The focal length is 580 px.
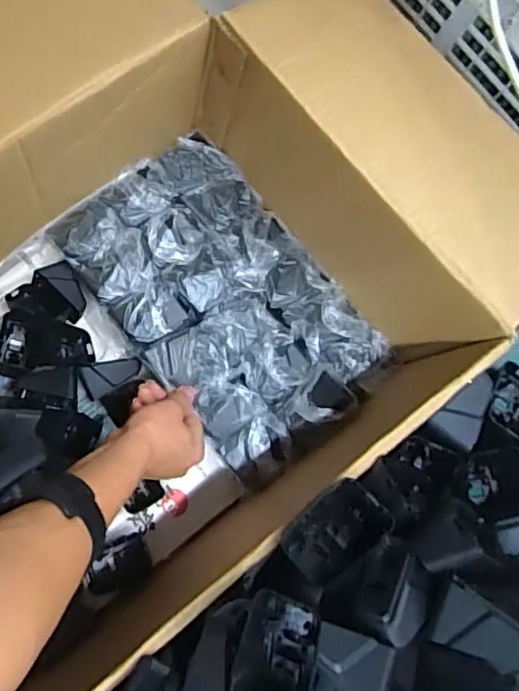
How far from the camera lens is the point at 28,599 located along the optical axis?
12.23 inches

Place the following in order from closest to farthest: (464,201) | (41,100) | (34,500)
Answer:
(34,500), (41,100), (464,201)

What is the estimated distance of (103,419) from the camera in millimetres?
633

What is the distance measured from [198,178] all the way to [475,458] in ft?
1.28

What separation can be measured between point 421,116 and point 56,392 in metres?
0.44

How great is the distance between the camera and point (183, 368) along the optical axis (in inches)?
23.73

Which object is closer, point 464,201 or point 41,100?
point 41,100

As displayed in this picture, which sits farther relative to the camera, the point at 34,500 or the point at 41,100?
the point at 41,100

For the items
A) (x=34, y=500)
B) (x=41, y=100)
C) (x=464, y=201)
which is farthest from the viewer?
(x=464, y=201)

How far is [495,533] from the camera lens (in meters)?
0.46

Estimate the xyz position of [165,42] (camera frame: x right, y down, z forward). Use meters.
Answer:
(-0.082, -0.256, 0.468)

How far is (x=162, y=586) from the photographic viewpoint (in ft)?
1.93

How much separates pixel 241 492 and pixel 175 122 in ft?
1.35

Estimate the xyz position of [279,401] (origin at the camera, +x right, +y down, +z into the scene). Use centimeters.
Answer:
(1.3, 5.6, 61.7)

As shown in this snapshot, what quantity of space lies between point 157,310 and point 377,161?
262mm

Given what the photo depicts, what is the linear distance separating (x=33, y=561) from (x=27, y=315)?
0.36 metres

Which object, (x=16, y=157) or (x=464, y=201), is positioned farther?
(x=464, y=201)

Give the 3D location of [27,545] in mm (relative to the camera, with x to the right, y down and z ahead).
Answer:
(-143, 121, 339)

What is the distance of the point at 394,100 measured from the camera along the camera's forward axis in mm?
525

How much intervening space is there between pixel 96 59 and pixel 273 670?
46.5 cm

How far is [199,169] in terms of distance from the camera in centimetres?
64.7

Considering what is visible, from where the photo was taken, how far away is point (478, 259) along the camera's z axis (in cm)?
49.0

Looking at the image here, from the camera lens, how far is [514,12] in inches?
22.86
